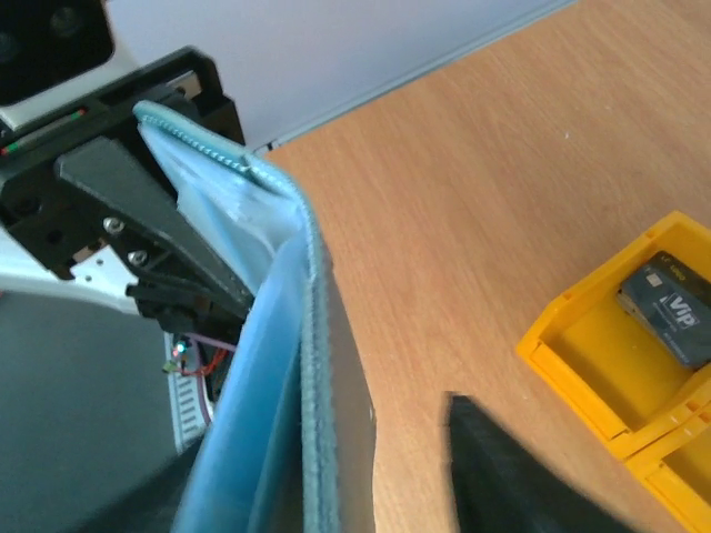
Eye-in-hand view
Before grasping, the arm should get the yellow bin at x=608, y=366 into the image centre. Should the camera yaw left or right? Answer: Right.
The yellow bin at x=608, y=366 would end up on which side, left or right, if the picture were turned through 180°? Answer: Left.
